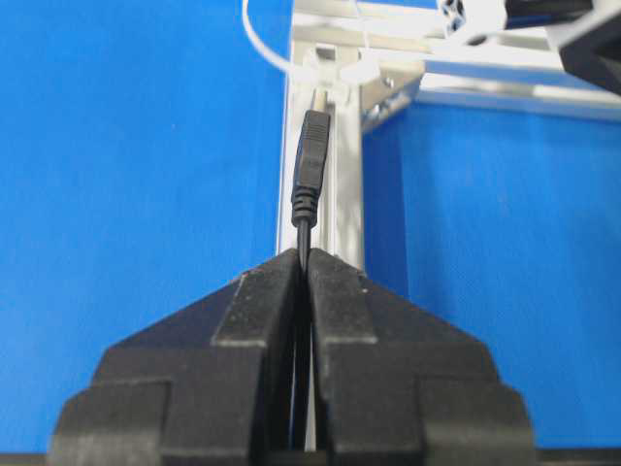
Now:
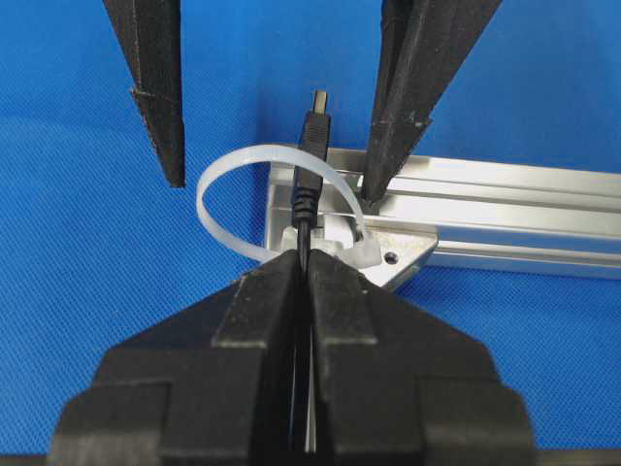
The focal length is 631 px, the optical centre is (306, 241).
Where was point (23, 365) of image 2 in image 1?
[99, 160]
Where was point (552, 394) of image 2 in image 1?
[513, 196]
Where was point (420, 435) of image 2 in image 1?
on the gripper
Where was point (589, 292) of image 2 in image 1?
[548, 127]
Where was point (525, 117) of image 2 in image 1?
out of view
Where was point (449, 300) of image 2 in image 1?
[434, 128]
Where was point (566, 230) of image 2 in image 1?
[527, 65]
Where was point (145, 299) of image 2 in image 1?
[191, 118]
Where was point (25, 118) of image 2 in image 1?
out of view
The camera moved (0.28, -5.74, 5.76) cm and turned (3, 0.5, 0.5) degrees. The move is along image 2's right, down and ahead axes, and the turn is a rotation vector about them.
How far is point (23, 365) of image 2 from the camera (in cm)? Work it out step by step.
Same point in image 1: (99, 160)
Lens distortion: small
Without the rotation = (99, 160) rotated by (-3, -0.5, -0.5) degrees = (93, 195)
Shift in y = 195 - 365 = -170 px
Pixels from centre = 195 - 241 = -46 px
Depth = (focal length * move down - pixels from centre * move ahead) / shift = (631 * (-5.74) - (-46) * 5.76) / (-170) = (-3621.94 - (-264.96)) / (-170) = -3356.98 / (-170) = 19.7 cm
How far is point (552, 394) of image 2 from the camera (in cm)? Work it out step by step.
Same point in image 1: (513, 196)
Lens distortion: small
Without the rotation = (513, 196) rotated by (-3, -0.5, -0.5) degrees = (506, 227)
Shift in y = 227 - 394 = -167 px
Pixels from centre = 227 - 241 = -14 px
Depth = (focal length * move down - pixels from centre * move ahead) / shift = (631 * (-5.74) - (-14) * 5.76) / (-167) = (-3621.94 - (-80.64)) / (-167) = -3541.3 / (-167) = 21.2 cm
